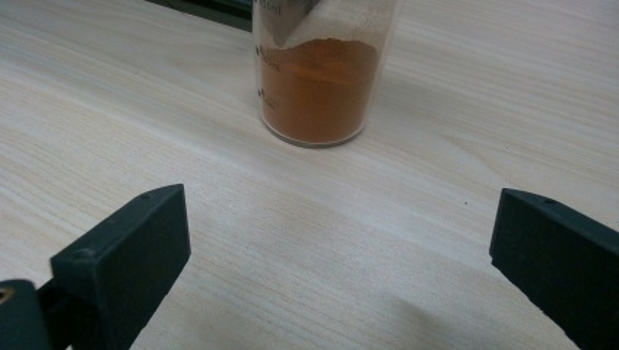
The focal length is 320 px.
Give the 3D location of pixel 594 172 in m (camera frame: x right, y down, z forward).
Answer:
(0.189, -0.001, 0.208)

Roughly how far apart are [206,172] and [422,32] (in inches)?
10.14

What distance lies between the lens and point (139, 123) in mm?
203

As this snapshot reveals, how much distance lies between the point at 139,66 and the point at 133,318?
0.756 ft

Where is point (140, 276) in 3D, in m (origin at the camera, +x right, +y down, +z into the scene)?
(-0.035, 0.021, 0.066)

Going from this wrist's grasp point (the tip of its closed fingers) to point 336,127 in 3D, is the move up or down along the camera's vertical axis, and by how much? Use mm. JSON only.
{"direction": "up", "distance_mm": 35}

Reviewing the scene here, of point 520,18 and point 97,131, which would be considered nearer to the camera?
point 97,131

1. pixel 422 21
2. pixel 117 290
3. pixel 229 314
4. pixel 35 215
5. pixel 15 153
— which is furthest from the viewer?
pixel 422 21

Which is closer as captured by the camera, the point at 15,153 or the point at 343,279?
the point at 343,279

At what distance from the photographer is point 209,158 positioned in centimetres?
19.0

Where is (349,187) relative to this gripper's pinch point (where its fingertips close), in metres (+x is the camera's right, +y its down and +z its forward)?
(0.015, 0.001, 0.073)

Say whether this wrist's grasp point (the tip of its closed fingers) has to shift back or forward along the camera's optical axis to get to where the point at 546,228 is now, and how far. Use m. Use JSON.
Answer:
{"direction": "back", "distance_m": 0.035}

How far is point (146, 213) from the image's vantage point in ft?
0.23

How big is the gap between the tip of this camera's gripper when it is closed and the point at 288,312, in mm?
62

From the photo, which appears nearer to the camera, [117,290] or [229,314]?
[117,290]

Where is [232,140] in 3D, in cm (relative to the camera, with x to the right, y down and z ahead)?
(-4.8, -2.2, 20.1)

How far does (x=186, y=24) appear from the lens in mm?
287

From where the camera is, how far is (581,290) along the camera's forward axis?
7.0 centimetres

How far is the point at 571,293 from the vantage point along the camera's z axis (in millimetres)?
72

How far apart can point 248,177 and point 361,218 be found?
0.07 m

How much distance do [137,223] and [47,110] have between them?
199 mm

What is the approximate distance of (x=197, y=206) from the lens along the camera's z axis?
0.553 ft

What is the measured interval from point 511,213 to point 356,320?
0.268 ft

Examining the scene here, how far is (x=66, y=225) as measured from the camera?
15.6cm

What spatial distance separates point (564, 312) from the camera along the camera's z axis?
2.92 inches

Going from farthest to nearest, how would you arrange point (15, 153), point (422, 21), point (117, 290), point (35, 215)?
point (422, 21)
point (15, 153)
point (35, 215)
point (117, 290)
